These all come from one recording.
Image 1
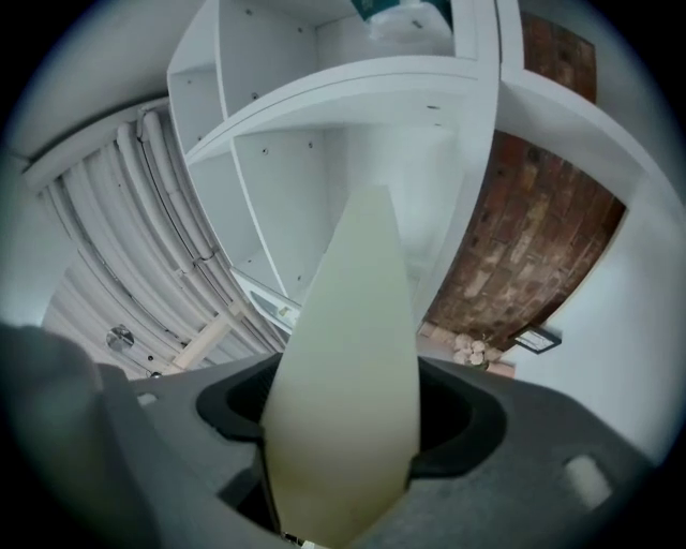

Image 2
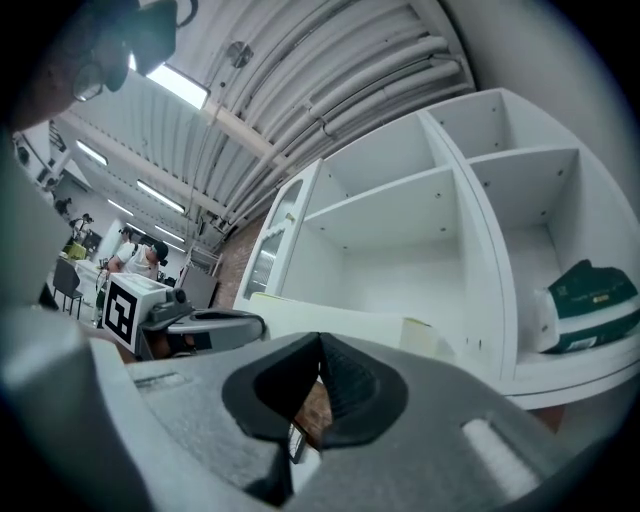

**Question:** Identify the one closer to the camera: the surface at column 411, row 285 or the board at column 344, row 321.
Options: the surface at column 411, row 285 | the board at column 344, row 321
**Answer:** the board at column 344, row 321

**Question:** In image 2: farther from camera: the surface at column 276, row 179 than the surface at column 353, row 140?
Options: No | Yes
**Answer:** Yes

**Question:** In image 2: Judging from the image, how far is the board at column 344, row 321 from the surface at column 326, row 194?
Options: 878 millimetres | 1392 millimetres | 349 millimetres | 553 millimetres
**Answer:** 553 millimetres

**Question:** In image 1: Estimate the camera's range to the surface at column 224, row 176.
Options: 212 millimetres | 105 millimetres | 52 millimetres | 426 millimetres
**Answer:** 426 millimetres

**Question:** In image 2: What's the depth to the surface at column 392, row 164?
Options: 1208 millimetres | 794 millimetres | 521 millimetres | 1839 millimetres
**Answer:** 521 millimetres

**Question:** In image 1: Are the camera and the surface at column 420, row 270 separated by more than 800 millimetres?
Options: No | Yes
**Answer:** No

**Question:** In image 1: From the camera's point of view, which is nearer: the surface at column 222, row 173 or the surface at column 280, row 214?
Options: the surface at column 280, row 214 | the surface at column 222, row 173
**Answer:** the surface at column 280, row 214

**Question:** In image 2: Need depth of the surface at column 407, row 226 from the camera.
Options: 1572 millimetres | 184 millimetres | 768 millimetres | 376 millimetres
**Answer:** 376 millimetres

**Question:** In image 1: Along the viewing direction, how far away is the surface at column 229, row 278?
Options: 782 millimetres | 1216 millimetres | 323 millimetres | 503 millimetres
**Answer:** 1216 millimetres

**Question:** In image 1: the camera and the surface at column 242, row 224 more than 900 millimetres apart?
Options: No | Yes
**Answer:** No

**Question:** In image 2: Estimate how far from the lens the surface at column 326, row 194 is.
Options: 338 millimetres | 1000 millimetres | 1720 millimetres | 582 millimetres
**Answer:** 582 millimetres

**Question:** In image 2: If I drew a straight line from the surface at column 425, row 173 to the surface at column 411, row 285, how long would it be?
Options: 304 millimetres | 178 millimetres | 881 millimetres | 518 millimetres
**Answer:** 304 millimetres

